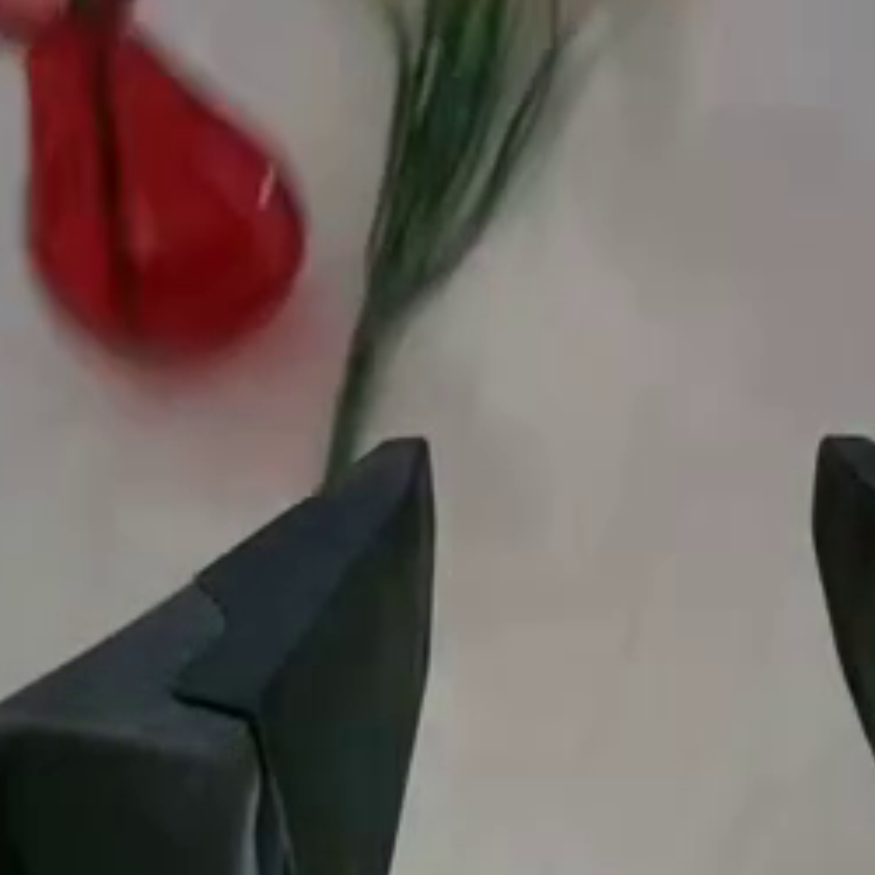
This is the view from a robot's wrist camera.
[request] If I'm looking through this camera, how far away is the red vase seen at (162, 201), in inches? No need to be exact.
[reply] 10 in.
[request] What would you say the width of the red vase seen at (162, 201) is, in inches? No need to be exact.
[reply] My estimate is 3 in.
